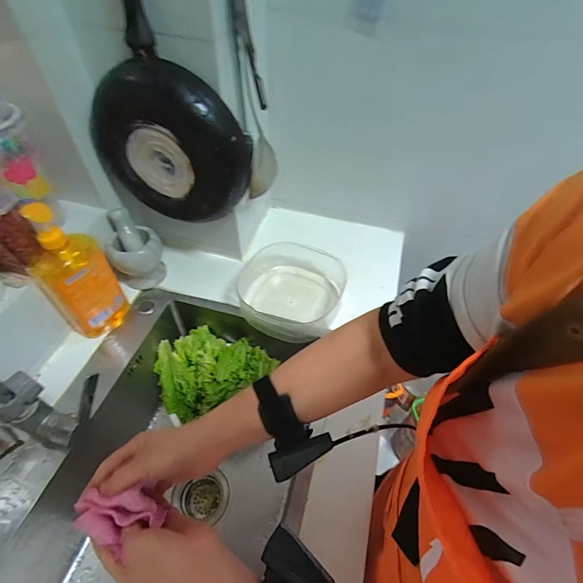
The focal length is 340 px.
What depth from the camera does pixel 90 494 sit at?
347mm

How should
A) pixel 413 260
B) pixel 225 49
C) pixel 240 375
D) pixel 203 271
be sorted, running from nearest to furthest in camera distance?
pixel 225 49 < pixel 240 375 < pixel 203 271 < pixel 413 260

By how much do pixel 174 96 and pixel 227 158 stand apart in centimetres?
11.0

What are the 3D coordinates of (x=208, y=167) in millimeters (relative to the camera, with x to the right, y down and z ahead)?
(-138, -205, 563)

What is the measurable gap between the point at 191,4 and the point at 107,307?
1.687ft

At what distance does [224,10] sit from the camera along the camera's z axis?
47.7 cm

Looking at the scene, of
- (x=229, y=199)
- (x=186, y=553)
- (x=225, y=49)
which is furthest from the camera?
(x=229, y=199)

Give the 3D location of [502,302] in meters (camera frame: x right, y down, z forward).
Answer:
(0.139, 0.007, 0.225)

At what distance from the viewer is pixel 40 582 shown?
1.745 feet

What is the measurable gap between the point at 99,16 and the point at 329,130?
74.6 centimetres

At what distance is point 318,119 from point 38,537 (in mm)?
1148

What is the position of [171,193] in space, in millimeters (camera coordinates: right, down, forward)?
(-222, -181, 631)

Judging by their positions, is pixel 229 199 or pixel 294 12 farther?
pixel 294 12

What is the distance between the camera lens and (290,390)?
1.177 feet

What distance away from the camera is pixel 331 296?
29.04 inches

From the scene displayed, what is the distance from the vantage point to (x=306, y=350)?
371mm

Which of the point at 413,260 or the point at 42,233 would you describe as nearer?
the point at 42,233

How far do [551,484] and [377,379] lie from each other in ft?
0.613

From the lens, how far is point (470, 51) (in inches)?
27.65

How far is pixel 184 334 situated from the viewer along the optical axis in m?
0.776

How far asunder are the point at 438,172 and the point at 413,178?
3.37 inches

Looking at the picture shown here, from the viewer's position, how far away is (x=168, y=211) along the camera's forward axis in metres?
0.669

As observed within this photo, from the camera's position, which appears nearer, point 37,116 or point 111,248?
point 37,116
